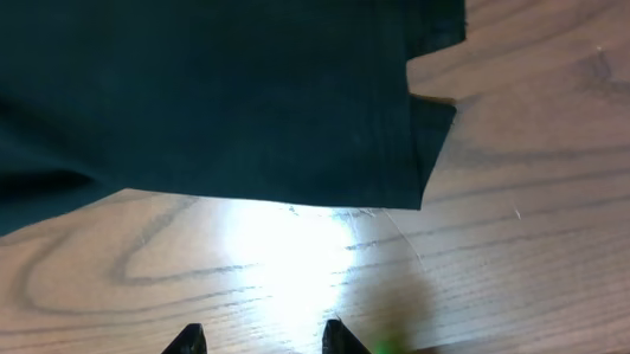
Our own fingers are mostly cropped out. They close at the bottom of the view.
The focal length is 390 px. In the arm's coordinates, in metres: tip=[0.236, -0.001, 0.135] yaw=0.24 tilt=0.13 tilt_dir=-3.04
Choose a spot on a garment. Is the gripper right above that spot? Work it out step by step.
Garment: at (66, 101)
Where the gripper would land: (296, 171)
Offset right in the image ~ -0.140 m
Offset up in the image ~ 0.038 m
Image right, in the arm's axes = (cos(yaw), sin(yaw)) = (cos(0.24), sin(0.24)) = (0.971, 0.238)
Image up, in the arm's axes = (-sin(yaw), cos(yaw)) = (-0.238, 0.971)
Move = offset right * image right + offset up * image up = -0.140 * (0.971, 0.238) + 0.038 * (-0.238, 0.971) = (-0.145, 0.004) m
Target = tip + move = (0.236, -0.001) + (-0.145, 0.004) = (0.091, 0.003) m
Length of the move = sqrt((-0.145)**2 + 0.004**2) = 0.145 m
Lined up (within 0.02 m)? 0.145 >= 0.02, so no
